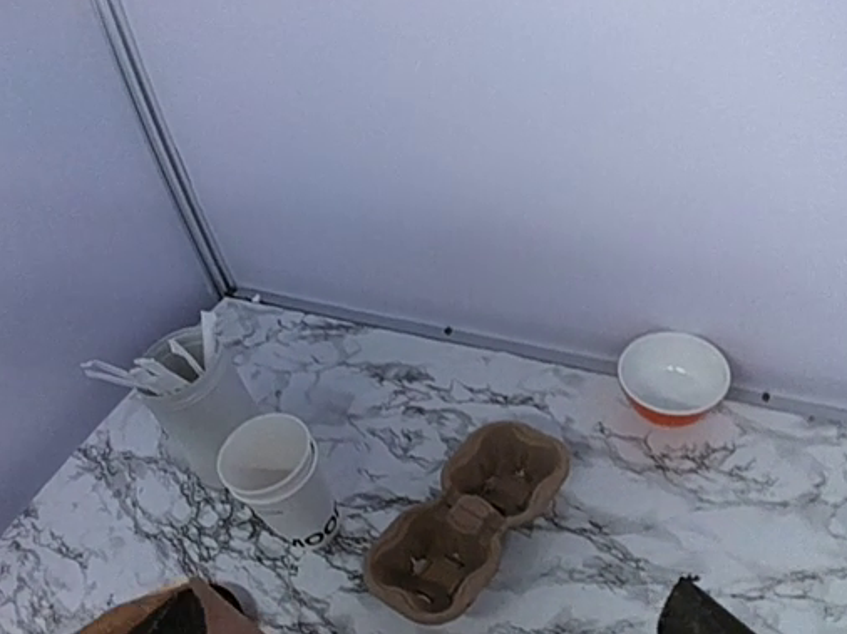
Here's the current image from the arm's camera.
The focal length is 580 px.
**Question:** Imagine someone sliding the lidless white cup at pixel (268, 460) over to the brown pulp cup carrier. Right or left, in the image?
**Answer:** right

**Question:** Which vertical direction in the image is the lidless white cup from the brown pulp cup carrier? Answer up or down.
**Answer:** up

